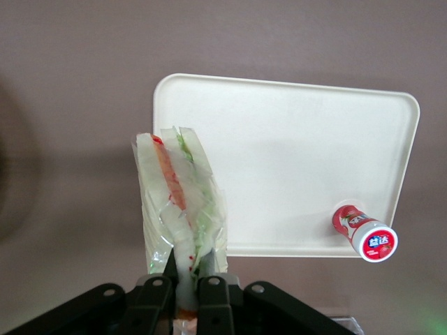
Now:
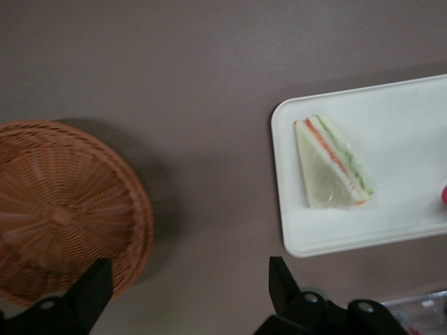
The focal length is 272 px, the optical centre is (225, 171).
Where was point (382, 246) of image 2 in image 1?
[264, 259]
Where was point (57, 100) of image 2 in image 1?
out of view
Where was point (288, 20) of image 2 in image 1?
out of view
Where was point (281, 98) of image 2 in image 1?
[173, 70]
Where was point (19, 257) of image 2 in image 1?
out of view
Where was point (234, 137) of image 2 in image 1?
[112, 103]
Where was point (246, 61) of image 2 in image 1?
[138, 18]
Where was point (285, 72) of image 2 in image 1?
[181, 43]
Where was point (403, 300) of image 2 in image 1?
hidden
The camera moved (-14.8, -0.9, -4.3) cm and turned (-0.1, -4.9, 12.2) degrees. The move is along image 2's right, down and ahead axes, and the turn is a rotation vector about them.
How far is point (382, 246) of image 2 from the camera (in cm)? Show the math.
In image 1: (264, 259)
Lens distortion: small
Corrected for the turn = (264, 259) rotated by (0.1, 4.9, -12.2) degrees = (306, 247)
Disparity in x = 306 - 382 = -76 px
Pixels from centre = 306 - 225 = 81 px
Depth = (focal length · move right - pixels from centre · move ahead) / disparity = (272 · (-14.8) - 81 · (-4.3)) / (-76) = (-4025.6 - (-348.3)) / (-76) = -3677.3 / (-76) = 48.4 cm
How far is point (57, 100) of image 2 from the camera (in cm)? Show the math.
In image 1: out of view, so can't triangulate
Depth by eye ≈ 38.8 cm
